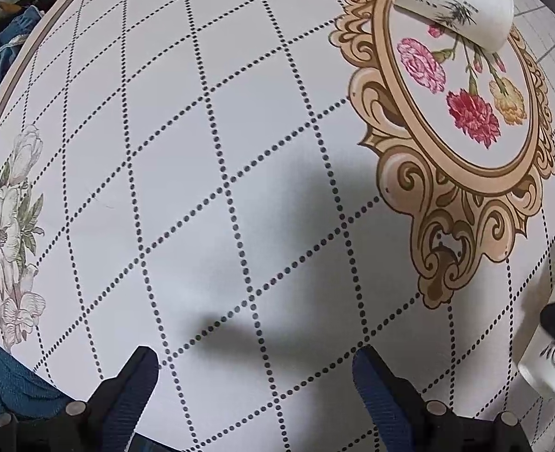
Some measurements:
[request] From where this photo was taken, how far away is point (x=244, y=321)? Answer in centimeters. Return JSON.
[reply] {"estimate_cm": 15.4}
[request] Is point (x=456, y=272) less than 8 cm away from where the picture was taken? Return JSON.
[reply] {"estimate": false}
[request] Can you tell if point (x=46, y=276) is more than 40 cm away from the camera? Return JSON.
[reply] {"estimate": false}
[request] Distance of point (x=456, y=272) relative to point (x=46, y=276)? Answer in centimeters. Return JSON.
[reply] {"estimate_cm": 29.0}
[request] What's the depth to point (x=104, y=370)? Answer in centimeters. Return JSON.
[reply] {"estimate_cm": 15.1}
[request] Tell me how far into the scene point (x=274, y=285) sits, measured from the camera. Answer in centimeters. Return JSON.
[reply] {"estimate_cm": 15.7}
